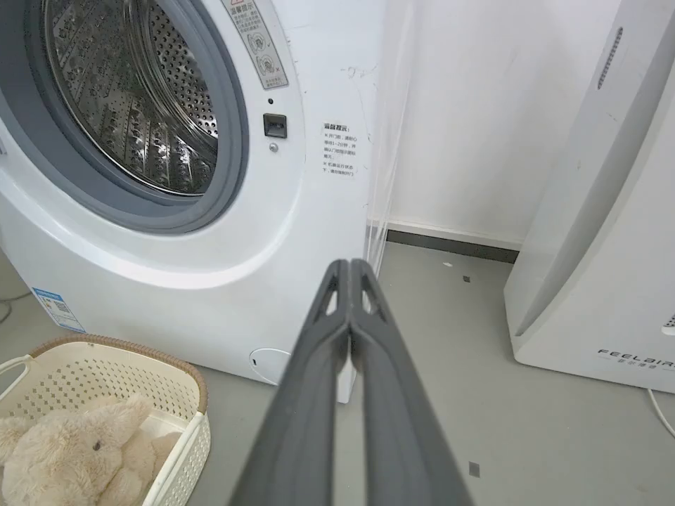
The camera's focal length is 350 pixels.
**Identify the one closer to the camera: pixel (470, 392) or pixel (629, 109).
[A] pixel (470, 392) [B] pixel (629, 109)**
[B]

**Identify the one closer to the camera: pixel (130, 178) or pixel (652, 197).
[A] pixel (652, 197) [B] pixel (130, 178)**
[A]

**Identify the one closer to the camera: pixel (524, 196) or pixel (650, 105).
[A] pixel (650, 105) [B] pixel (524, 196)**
[A]

